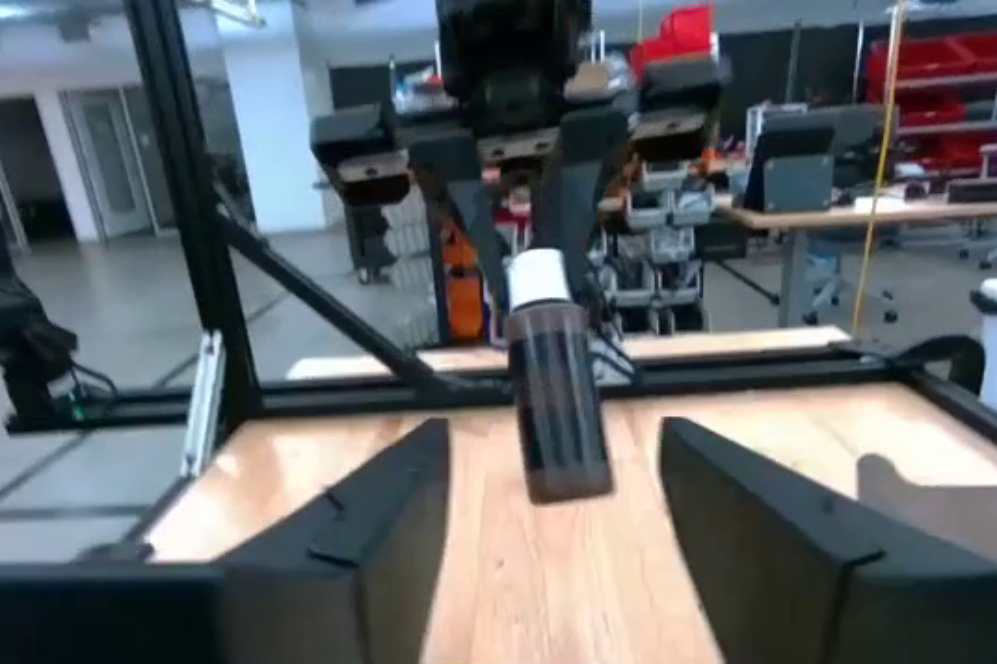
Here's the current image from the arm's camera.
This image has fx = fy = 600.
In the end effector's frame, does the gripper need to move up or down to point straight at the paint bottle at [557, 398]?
down
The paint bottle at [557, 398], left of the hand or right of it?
right
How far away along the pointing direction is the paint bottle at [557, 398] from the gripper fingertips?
roughly 10.5 cm
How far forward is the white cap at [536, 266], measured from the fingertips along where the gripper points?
roughly 14.1 cm
